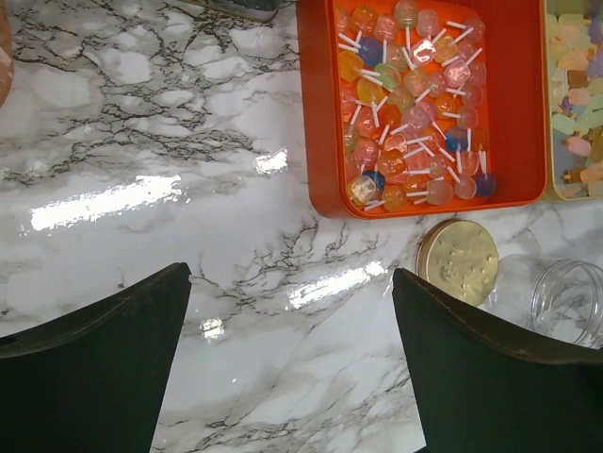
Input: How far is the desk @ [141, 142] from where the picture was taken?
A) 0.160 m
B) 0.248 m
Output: B
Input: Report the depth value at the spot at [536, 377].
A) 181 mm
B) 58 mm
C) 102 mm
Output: B
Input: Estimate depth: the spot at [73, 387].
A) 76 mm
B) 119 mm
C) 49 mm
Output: A
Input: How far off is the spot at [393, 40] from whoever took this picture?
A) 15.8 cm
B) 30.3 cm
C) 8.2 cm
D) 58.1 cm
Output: B
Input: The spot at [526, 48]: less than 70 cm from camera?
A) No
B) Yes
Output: B
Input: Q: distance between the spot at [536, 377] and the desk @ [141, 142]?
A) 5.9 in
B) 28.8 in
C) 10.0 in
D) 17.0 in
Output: C
